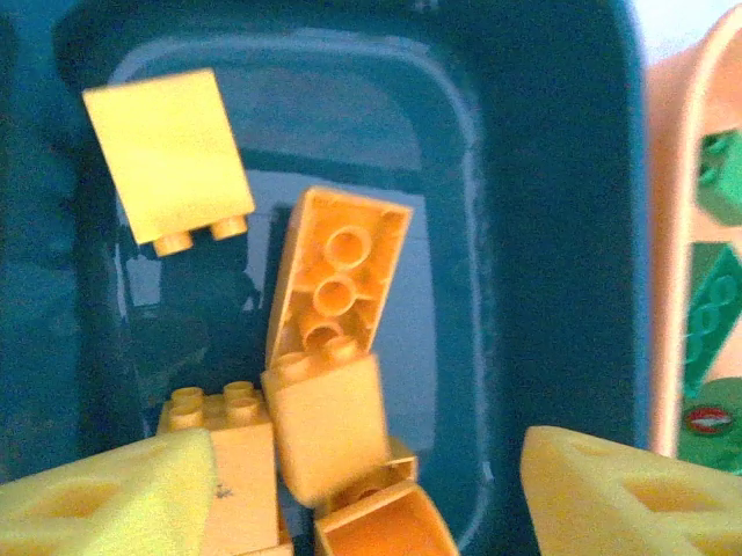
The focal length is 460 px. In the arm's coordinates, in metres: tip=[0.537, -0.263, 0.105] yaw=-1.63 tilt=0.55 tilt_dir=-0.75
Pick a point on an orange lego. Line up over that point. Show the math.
Orange lego: pixel (343, 238)
Going straight down, the gripper lands at: (314, 395)
Error right in the image ≈ 0.009 m
Error up in the image ≈ 0.047 m
Image right, in the arm's axes = (cos(yaw), sin(yaw)) = (cos(-1.63), sin(-1.63)) = (-0.059, -0.998)
Image up, in the arm's axes = (-sin(yaw), cos(yaw)) = (0.998, -0.059)
Move = error right · image right + error up · image up = 0.009 · (-0.059, -0.998) + 0.047 · (0.998, -0.059) = (0.046, -0.012) m
Target = tip + move = (0.537, -0.263) + (0.046, -0.012) = (0.583, -0.275) m
Length of the move = √(0.046² + (-0.012)²) = 0.048 m
Lined up to begin with (within 0.02 m)? 0.048 ≥ 0.02, so no
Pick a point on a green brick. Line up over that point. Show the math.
Green brick: pixel (720, 174)
Going straight down, the gripper lands at: (314, 395)
Error right in the image ≈ 0.193 m
Error up in the image ≈ 0.079 m
Image right, in the arm's axes = (cos(yaw), sin(yaw)) = (cos(-1.63), sin(-1.63)) = (-0.059, -0.998)
Image up, in the arm's axes = (-sin(yaw), cos(yaw)) = (0.998, -0.059)
Move = error right · image right + error up · image up = 0.193 · (-0.059, -0.998) + 0.079 · (0.998, -0.059) = (0.067, -0.197) m
Target = tip + move = (0.537, -0.263) + (0.067, -0.197) = (0.604, -0.460) m
Length of the move = √(0.067² + (-0.197)²) = 0.208 m
Lined up to begin with (within 0.02 m)? 0.208 ≥ 0.02, so no
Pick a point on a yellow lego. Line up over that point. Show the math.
Yellow lego: pixel (164, 132)
Going straight down, the gripper lands at: (314, 395)
Error right in the image ≈ -0.039 m
Error up in the image ≈ 0.072 m
Image right, in the arm's axes = (cos(yaw), sin(yaw)) = (cos(-1.63), sin(-1.63)) = (-0.059, -0.998)
Image up, in the arm's axes = (-sin(yaw), cos(yaw)) = (0.998, -0.059)
Move = error right · image right + error up · image up = -0.039 · (-0.059, -0.998) + 0.072 · (0.998, -0.059) = (0.074, 0.035) m
Target = tip + move = (0.537, -0.263) + (0.074, 0.035) = (0.611, -0.228) m
Length of the move = √(0.074² + 0.035²) = 0.082 m
Lined up to begin with (within 0.02 m)? 0.082 ≥ 0.02, so no
